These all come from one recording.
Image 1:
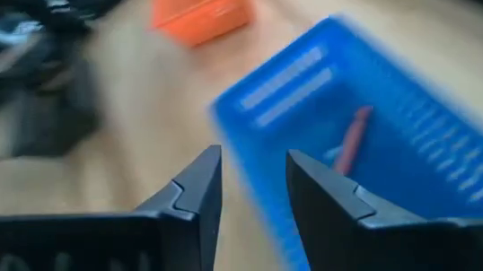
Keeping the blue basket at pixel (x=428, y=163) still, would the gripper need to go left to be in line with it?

No

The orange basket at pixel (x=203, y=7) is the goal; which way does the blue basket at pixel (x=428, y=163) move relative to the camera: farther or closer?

Farther

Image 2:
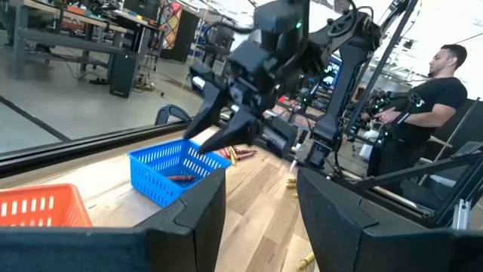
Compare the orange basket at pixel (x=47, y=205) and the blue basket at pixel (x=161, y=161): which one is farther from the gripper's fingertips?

The blue basket

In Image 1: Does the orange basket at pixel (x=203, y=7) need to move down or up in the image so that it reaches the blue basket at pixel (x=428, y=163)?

Down

